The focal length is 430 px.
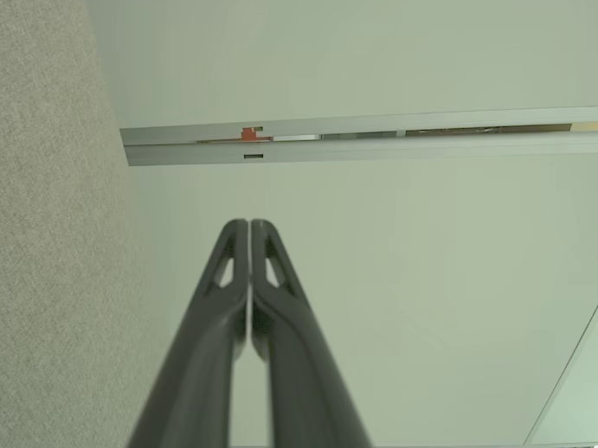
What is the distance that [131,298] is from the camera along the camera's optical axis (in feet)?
1.312

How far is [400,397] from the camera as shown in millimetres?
1090

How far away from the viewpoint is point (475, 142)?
733 millimetres

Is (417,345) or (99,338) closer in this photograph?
(99,338)

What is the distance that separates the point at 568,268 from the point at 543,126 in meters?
0.334

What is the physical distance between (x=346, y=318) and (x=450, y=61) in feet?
1.826

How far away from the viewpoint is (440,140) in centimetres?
73.0

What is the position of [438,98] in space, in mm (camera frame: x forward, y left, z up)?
(698, -219, 201)

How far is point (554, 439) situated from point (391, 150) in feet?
3.218

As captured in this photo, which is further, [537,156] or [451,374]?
[451,374]

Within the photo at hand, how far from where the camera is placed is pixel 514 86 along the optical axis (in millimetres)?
694

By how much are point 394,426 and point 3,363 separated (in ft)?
3.698

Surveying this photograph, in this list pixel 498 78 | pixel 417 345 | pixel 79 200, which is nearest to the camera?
pixel 79 200

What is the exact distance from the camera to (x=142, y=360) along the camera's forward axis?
42.7cm

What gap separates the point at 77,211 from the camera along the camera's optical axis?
28.3cm

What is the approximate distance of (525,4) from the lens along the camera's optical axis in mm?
627

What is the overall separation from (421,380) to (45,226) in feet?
3.295

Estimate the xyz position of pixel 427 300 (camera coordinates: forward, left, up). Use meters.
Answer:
(0.935, -0.266, -0.160)

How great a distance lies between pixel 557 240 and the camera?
87.0 cm

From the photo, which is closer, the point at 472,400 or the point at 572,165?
the point at 572,165

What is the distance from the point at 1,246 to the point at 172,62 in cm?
51.6

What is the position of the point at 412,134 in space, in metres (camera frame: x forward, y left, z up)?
(0.731, -0.186, 0.151)

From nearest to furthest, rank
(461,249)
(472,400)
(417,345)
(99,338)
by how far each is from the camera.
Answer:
(99,338) → (461,249) → (417,345) → (472,400)
